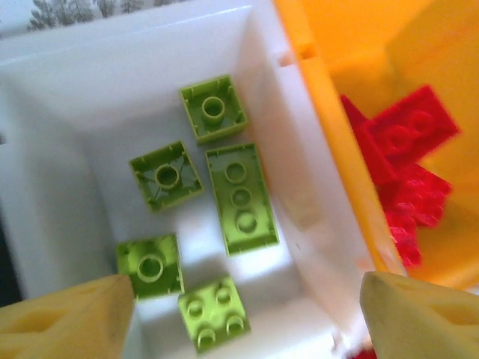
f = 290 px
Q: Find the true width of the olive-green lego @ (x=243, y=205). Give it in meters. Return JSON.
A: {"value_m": 0.030}
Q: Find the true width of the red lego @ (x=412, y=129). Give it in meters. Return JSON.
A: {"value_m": 0.040}
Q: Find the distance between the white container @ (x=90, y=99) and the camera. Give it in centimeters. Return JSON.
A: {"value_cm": 14.3}
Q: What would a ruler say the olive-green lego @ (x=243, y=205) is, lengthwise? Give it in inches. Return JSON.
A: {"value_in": 2.4}
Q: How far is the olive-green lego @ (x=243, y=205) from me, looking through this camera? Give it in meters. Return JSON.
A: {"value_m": 0.175}
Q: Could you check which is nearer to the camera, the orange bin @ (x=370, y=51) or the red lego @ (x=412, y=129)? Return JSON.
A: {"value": "red lego"}
